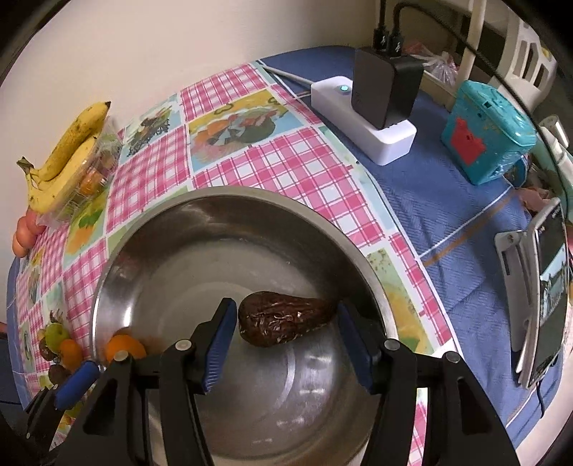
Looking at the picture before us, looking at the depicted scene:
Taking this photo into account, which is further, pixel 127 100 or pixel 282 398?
pixel 127 100

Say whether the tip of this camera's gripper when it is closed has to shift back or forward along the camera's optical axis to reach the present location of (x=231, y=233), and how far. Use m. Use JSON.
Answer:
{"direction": "forward", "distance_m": 0.029}

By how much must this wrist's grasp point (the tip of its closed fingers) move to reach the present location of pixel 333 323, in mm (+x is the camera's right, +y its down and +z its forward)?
(30, 13, 4)

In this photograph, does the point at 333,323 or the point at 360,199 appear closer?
the point at 333,323

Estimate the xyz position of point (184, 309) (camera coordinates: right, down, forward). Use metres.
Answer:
(-0.079, 0.049, 0.154)

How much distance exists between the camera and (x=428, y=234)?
14.3 cm

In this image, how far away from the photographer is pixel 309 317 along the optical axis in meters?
0.117

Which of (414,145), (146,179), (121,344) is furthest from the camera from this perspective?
(146,179)

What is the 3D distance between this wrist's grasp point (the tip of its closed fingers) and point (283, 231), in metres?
0.048

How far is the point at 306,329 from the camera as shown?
0.384 feet

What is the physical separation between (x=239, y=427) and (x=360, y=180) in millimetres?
212

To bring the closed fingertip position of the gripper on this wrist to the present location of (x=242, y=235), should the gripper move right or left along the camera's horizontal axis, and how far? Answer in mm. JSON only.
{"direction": "left", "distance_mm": 32}

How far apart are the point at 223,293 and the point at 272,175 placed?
10.0 centimetres

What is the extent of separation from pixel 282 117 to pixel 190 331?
0.708 feet

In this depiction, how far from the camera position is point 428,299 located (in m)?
0.131

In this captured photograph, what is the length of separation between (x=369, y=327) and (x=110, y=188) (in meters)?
0.324

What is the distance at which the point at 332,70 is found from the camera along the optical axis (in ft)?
0.793

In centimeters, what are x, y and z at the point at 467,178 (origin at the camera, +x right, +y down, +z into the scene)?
(18.0, -6.7, 15.4)

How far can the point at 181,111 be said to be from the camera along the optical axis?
251mm

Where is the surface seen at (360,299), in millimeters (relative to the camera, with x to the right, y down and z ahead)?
(43, 30, 117)

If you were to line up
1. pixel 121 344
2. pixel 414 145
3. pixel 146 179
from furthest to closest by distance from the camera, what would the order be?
1. pixel 146 179
2. pixel 414 145
3. pixel 121 344

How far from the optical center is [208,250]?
16.3 centimetres

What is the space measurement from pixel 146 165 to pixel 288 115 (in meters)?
0.175

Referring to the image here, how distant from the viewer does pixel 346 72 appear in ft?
0.779

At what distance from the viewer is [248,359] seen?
138 mm

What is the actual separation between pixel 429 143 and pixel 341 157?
0.356ft

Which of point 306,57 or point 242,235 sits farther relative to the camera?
point 306,57
